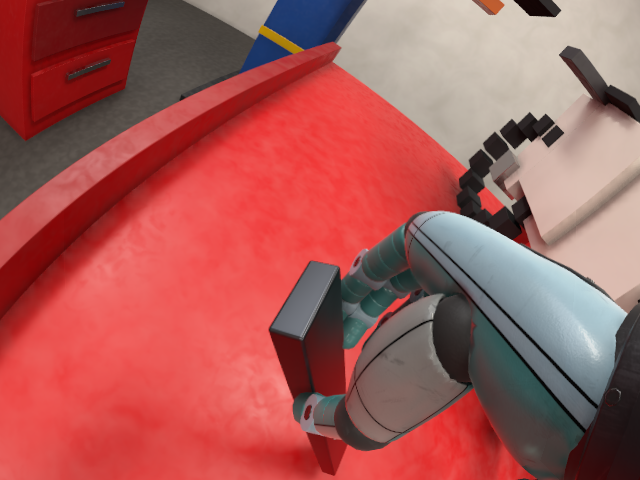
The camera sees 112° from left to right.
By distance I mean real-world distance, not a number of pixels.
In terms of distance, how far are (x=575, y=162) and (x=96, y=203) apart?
97.9 centimetres

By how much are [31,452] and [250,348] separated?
315mm

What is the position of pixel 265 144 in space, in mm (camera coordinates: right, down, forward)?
(-119, -209, 686)

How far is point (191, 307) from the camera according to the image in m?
0.403

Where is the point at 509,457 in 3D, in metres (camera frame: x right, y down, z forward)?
(0.425, 0.487, 0.530)

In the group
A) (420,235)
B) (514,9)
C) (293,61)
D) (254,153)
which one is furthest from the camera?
(514,9)

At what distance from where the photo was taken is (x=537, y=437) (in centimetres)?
4.6

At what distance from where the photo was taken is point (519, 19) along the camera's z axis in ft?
7.385

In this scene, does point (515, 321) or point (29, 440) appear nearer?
point (515, 321)

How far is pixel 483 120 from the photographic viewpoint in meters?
3.053

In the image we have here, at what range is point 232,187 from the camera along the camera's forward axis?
563 mm

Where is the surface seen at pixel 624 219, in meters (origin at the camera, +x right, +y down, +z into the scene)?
(0.607, -0.041, 0.448)

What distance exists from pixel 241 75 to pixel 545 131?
35.02 inches

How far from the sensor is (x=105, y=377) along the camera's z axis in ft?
0.957

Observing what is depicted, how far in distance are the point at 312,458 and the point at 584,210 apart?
71.1 cm

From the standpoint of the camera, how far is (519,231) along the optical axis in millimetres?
816

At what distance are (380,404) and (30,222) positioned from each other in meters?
0.383

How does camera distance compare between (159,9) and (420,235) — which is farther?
(159,9)

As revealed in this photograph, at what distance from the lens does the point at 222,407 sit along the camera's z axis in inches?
13.71

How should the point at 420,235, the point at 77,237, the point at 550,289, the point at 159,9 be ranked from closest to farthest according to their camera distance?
the point at 550,289 < the point at 420,235 < the point at 77,237 < the point at 159,9

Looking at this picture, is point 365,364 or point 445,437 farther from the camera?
point 445,437

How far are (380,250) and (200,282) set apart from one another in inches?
13.16

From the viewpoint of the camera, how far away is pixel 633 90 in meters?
2.096
